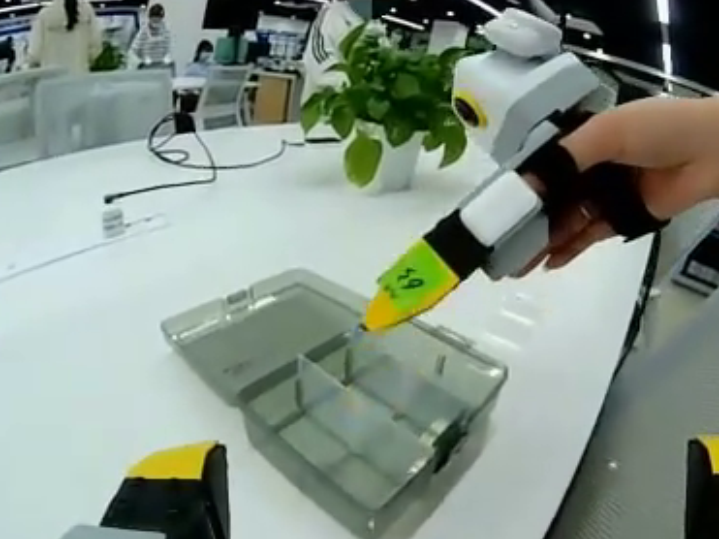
Depth comparison of the box seen at (338, 396) and the surface at (268, 30): the farther is the surface at (268, 30).
Straight-line distance, the surface at (625, 435) to the box seen at (338, 396): 8.9 in.
The photo places the surface at (204, 301) at a depth of 16.0 in.
The depth of the surface at (254, 489) is 9.0 in.
The depth of the surface at (161, 158) is 33.2 in.
